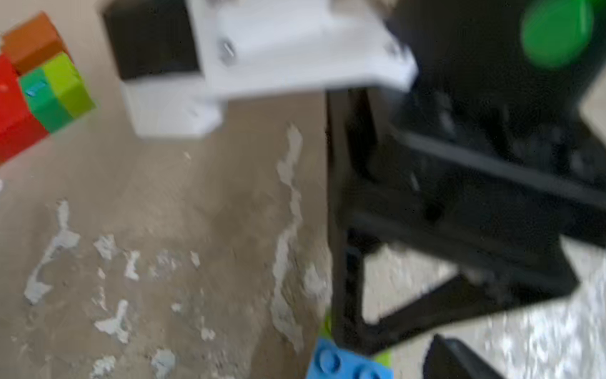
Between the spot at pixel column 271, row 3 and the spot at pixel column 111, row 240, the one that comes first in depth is the spot at pixel column 271, row 3.
